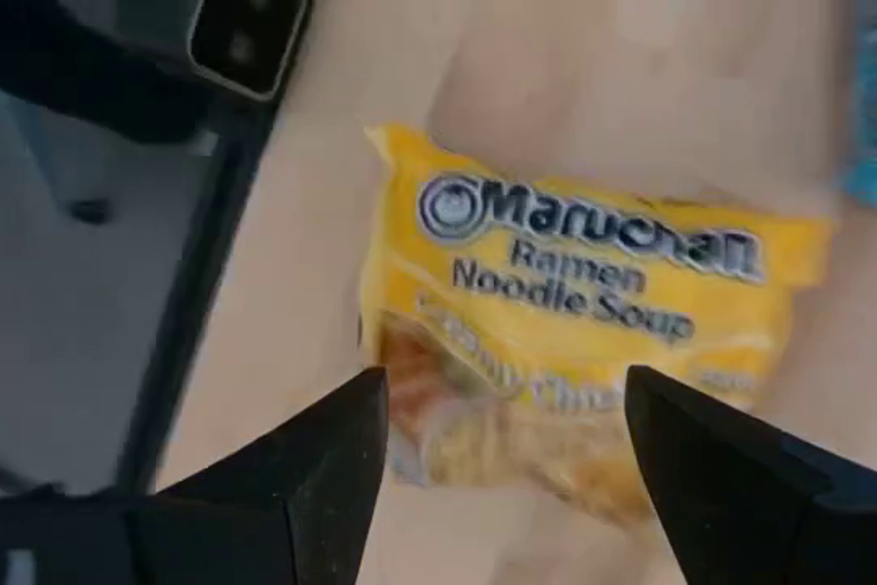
I need to move sideways to line up with the yellow Maruchan packet near (588, 351), and the move is 0.025 m right.
The fingertips would draw even with the yellow Maruchan packet near (588, 351) after a forward move of 0.040 m.
